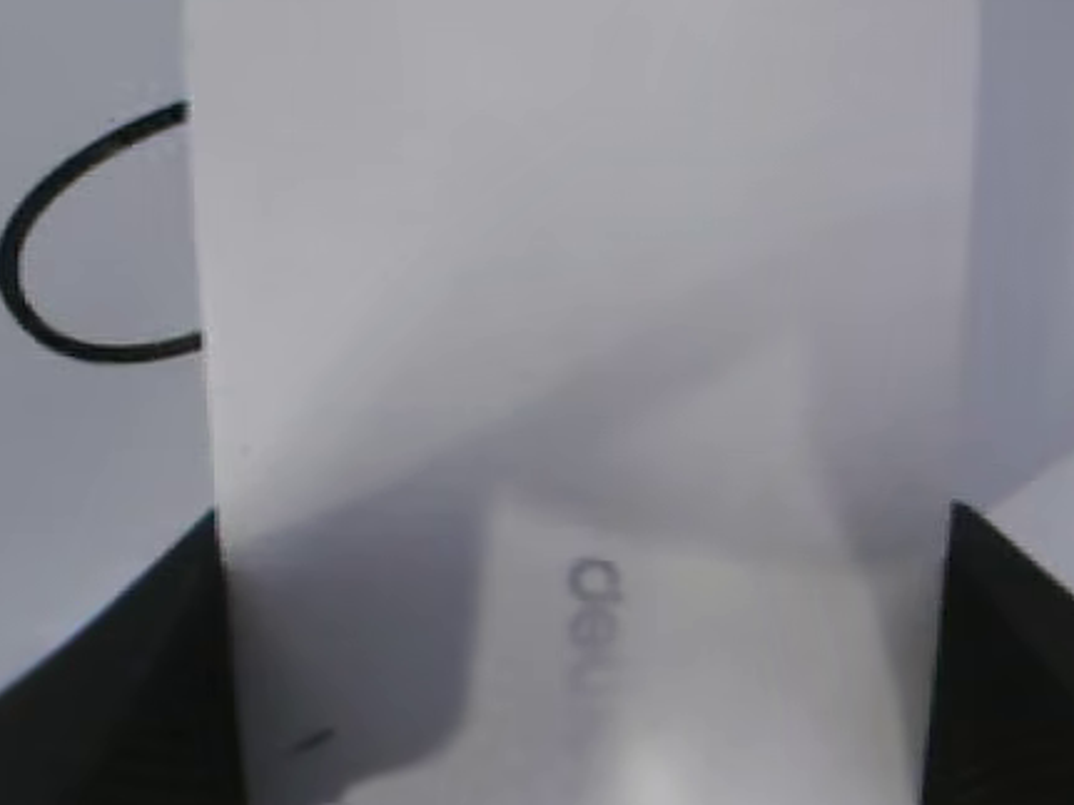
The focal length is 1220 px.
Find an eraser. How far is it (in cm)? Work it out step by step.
Position in the image: (581, 315)
Edge pixels: (208, 395), (955, 395)
Size in the image = 955 - 208 = 747 px
Physical size: about 6.1 cm
Depth = focal length * physical size / size in the image = 1220 * 6.1 / 747 = 10.0 cm
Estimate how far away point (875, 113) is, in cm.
9.5
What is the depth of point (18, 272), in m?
0.133
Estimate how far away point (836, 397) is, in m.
0.100
